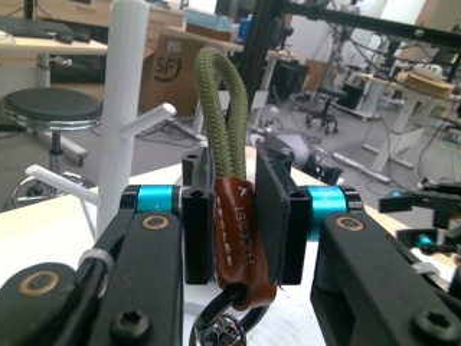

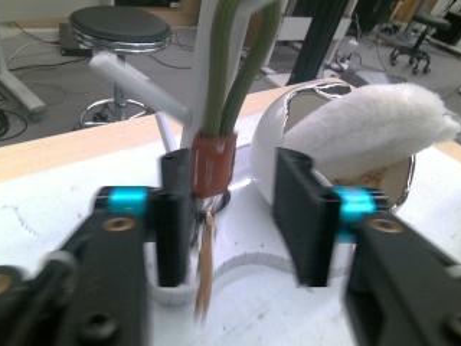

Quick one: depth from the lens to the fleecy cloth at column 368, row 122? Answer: Approximately 19.6 cm.
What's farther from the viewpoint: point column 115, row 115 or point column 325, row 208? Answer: Point column 115, row 115.
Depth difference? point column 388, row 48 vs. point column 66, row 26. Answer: Approximately 168.2 cm.
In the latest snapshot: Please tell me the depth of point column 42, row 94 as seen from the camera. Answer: Approximately 144.9 cm.
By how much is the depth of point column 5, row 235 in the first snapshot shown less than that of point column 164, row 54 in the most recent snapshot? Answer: 186.5 cm.
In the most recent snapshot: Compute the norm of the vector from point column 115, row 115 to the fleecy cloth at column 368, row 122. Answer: Approximately 126.1 cm.
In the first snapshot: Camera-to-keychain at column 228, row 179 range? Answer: Approximately 10.8 cm.
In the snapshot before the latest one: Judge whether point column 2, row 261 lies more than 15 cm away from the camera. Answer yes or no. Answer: Yes.
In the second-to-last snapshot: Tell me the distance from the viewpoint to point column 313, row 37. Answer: Approximately 382.2 cm.
